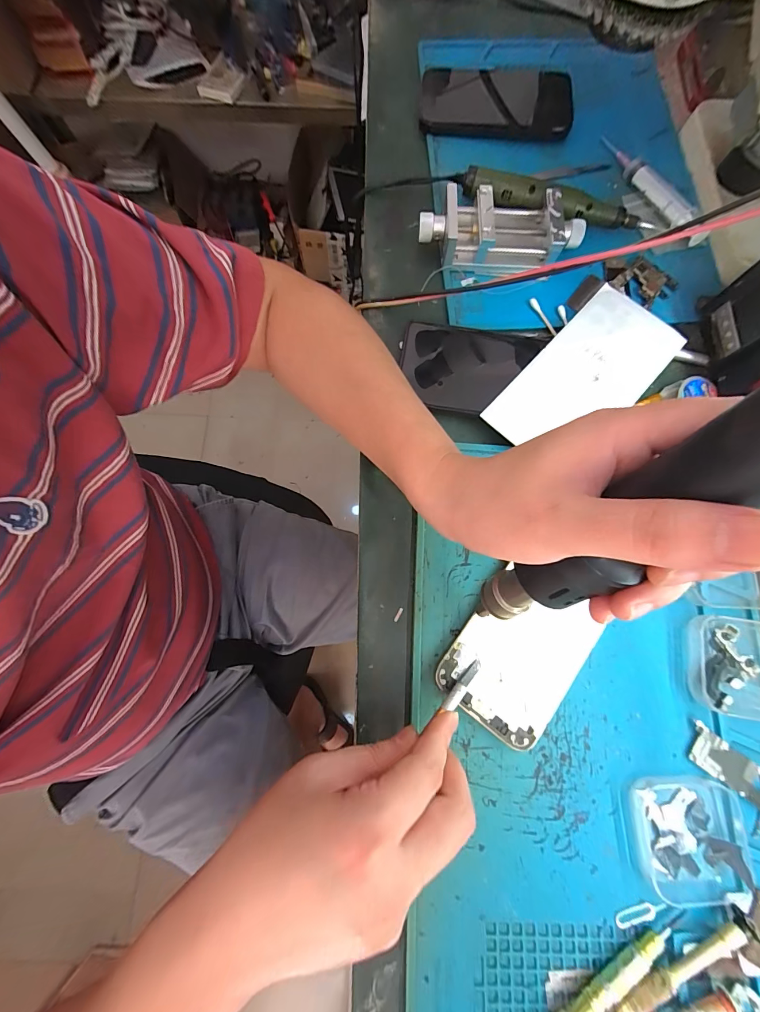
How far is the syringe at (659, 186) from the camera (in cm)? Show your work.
Edge pixels: (603, 137), (703, 239)
True size ≈ 13.3 cm
Apparent size = √((703 - 603)² + (239 - 137)²) = 143 px
Focal length ≈ 370 px
Distance = focal length × true size / apparent size = 370 × 13.3 / 143 = 34.4 cm
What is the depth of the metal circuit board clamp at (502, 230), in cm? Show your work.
Edge pixels: (418, 224), (585, 236)
True size ≈ 14.5 cm
Apparent size = √((585 - 418)² + (236 - 224)²) = 167 px
Distance = focal length × true size / apparent size = 370 × 14.5 / 167 = 32.1 cm
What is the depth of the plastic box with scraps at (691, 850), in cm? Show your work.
Edge pixels: (689, 776), (689, 909)
True size ≈ 8.3 cm
Apparent size = 909 - 776 = 133 px
Distance = focal length × true size / apparent size = 370 × 8.3 / 133 = 23.1 cm
